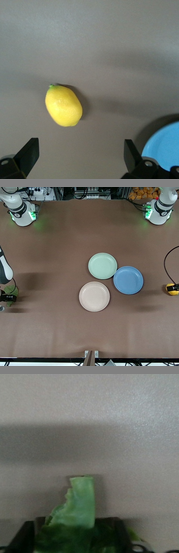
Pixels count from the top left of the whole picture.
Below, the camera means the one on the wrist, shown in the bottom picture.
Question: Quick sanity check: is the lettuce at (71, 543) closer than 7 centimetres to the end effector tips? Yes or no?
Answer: yes

